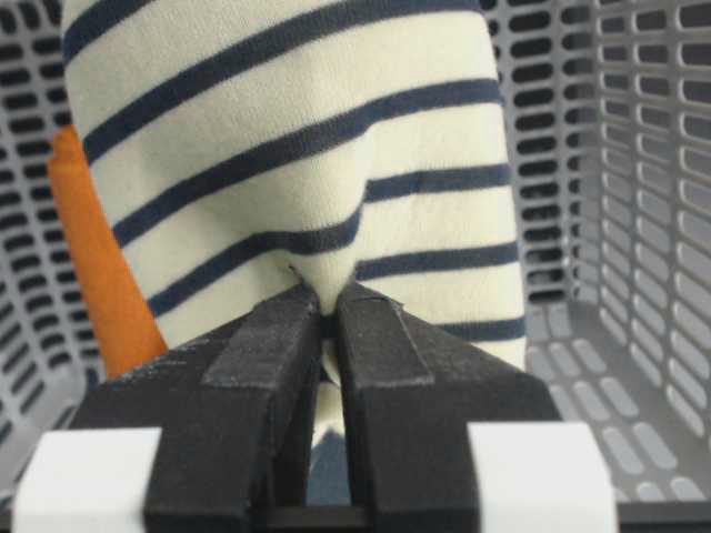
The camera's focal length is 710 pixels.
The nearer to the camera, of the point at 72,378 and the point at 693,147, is the point at 693,147.
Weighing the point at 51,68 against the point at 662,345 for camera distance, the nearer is the point at 662,345.
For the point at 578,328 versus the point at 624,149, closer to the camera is the point at 624,149.
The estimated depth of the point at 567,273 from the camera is 482 millimeters.
